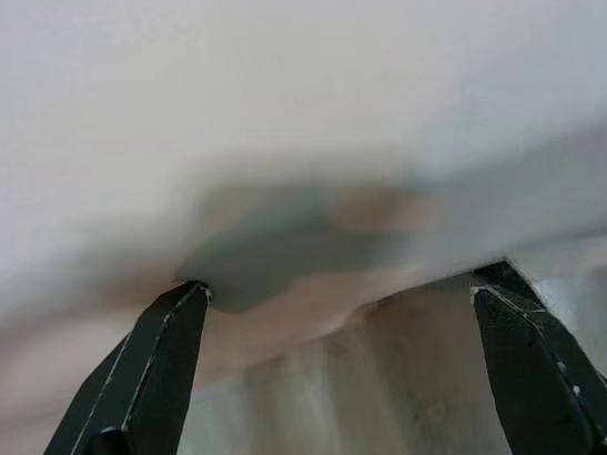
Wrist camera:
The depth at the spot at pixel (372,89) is 3 inches.
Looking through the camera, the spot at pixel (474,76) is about 3 inches away.
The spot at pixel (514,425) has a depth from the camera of 3 inches.
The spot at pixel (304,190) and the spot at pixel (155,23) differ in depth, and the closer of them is the spot at pixel (155,23).
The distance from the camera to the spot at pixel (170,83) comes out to 3 inches.
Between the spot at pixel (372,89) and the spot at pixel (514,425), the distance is 3 inches.
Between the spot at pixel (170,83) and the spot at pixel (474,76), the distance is 2 inches.
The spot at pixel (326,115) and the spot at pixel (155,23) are 1 inch apart.
